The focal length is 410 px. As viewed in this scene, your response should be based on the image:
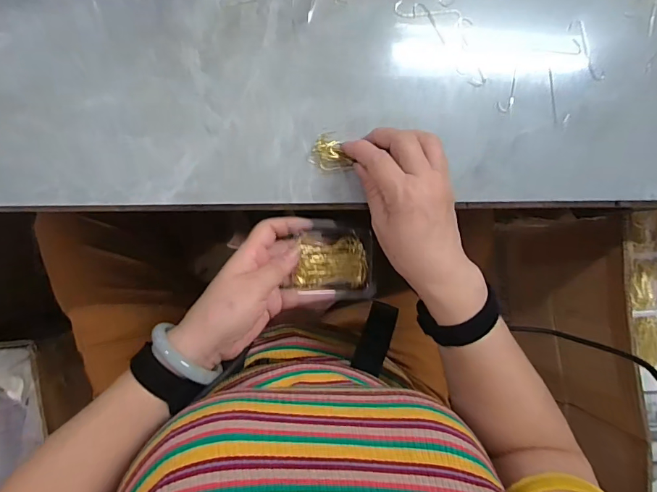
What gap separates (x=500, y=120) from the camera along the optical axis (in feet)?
1.323

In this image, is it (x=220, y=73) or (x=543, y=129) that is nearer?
(x=220, y=73)

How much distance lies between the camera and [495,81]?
0.399 meters

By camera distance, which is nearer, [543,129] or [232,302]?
[232,302]

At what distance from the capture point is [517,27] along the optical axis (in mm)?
409

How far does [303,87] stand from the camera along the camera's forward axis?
36.5 centimetres

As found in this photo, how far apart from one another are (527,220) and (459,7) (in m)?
0.357

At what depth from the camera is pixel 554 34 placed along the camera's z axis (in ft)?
1.362

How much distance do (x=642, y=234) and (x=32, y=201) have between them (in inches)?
31.28

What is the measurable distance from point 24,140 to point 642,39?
0.588m

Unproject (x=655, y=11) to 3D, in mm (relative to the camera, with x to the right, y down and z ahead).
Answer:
(336, -242, 443)

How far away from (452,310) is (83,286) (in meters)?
0.460

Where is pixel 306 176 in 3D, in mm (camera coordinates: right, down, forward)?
(-20, -61, 363)

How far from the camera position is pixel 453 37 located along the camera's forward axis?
39.1cm

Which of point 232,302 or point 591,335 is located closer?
point 232,302

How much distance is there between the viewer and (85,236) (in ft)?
1.704

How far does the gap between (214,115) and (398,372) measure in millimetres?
353

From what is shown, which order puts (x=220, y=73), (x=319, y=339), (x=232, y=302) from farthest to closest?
(x=319, y=339) → (x=220, y=73) → (x=232, y=302)

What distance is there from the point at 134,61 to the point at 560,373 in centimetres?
72.4

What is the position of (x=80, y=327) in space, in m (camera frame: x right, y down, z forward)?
(-0.324, 0.106, 0.527)

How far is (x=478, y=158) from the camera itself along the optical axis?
40.0 centimetres

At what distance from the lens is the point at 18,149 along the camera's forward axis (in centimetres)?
32.7

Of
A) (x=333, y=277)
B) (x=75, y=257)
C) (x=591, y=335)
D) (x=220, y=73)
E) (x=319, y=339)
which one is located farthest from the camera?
(x=591, y=335)
